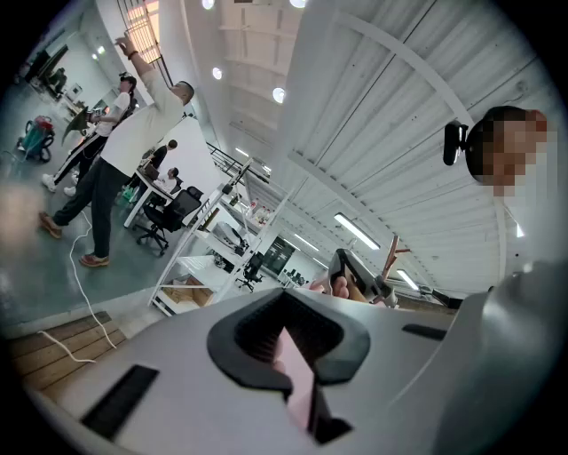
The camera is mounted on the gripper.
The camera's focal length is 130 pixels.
**Determine the additional camera distance of the spot at (246,289) over the spot at (336,158).**
1.84 m

**Tell me the distance from the viewpoint to the spot at (291,205).**
4.06 m

**What's farther from the viewpoint: the spot at (188,219) or the spot at (379,139)?**
the spot at (188,219)

**Length of the straight line joining the spot at (336,158) and the spot at (246,289)?**
3.84 m

**Please tell me whether the spot at (284,175) or the spot at (287,142) is farther from the camera.**
the spot at (284,175)

